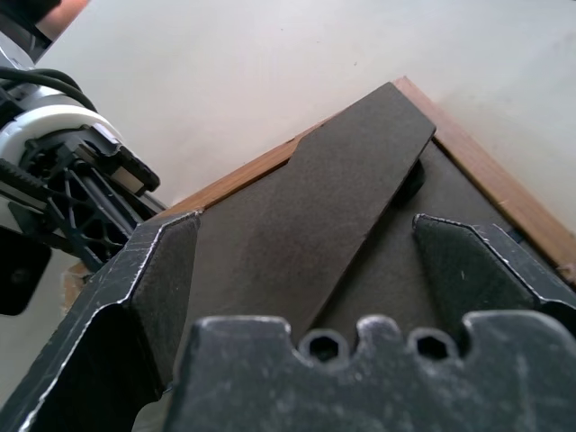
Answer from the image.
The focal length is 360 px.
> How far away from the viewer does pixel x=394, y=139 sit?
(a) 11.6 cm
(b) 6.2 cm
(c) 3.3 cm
(a)
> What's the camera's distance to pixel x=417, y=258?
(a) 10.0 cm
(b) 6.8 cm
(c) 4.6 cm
(a)
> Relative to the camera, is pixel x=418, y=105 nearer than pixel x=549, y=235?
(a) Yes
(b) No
(b)
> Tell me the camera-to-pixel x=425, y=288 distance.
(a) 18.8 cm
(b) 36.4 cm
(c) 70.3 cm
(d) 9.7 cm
(d)
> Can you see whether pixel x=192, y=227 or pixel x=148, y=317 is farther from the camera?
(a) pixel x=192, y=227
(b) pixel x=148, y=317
(a)
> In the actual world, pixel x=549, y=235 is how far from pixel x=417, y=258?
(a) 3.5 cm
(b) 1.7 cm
(a)
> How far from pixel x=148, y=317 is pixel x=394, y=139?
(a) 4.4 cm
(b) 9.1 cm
(b)
